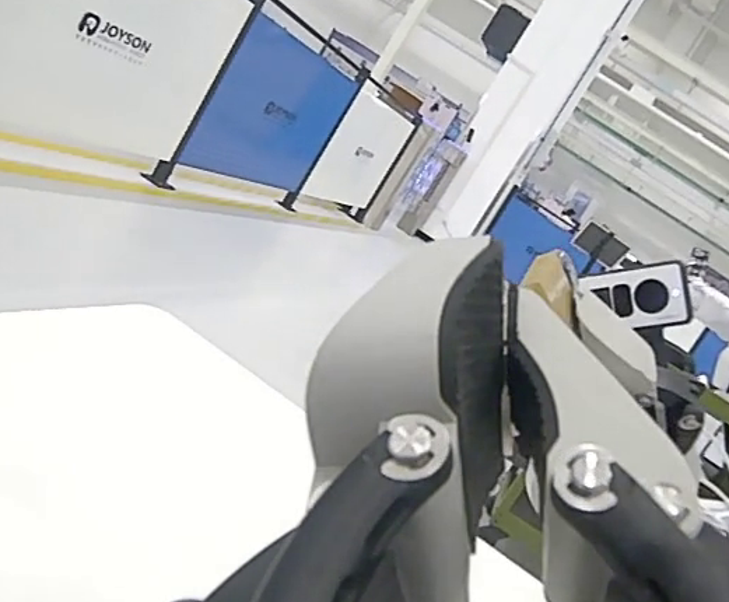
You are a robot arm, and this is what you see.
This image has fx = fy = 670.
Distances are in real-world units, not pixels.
Q: How far would I have to move to get from the spot at (663, 100) to the spot at (188, 199) in a straight line?
A: 4.13 m
Q: When you look at this photo, can you tell me which of the two, the spot at (246, 347) or the spot at (188, 199), is positioned farther away from the camera that took it?
A: the spot at (188, 199)
Q: How far back from the lens is the spot at (318, 262)?
A: 3.99 m
Q: For this image, is the camera closer to the spot at (147, 153) or not, when compared with the spot at (438, 168)?
A: yes
Q: Which one is deeper in the image, the spot at (663, 100) or the spot at (34, 374)?
A: the spot at (663, 100)
Q: Determine the distance from the spot at (318, 262) to the spot at (34, 374).
A: 3.43 m
